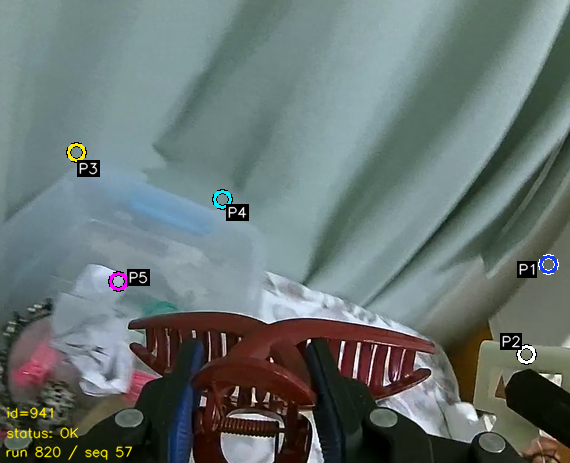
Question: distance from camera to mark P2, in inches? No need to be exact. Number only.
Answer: 5

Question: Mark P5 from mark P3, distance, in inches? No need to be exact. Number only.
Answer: 8

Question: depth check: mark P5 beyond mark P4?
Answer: Nope.

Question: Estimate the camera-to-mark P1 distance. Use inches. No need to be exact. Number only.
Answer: 19

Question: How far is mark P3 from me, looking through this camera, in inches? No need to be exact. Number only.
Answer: 15

